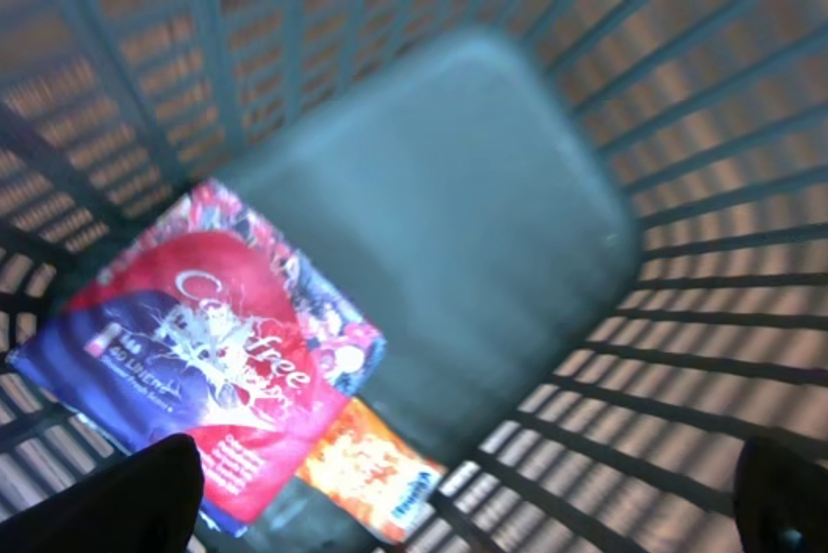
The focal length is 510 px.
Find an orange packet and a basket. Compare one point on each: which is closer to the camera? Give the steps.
Orange packet: at (365, 469), depth ≈ 28.4 cm
Basket: at (615, 193), depth ≈ 38.9 cm
Comparison: 28.4 < 38.9
Closer: orange packet
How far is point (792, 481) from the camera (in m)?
0.076
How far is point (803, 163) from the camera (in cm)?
28.1
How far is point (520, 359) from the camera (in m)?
0.361
